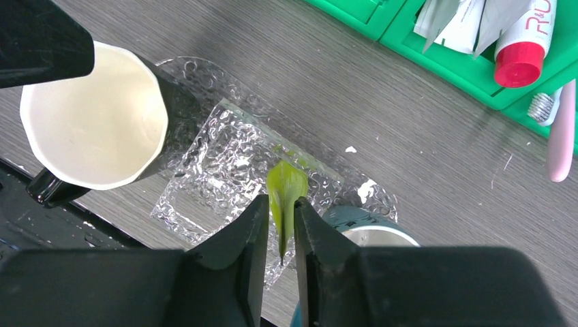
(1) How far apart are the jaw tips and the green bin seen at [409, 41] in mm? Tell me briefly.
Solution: The green bin seen at [409, 41] is 177 mm away.
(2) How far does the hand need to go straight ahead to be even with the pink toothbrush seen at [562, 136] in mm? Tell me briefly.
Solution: Around 67 mm forward.
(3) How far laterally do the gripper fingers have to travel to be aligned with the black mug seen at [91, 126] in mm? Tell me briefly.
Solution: Something like 124 mm left.
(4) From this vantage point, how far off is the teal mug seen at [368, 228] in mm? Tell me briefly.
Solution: About 179 mm.
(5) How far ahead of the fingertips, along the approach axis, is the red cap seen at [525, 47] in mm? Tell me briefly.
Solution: 113 mm ahead.
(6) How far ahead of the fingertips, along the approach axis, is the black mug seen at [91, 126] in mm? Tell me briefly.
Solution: 62 mm from the fingertips.
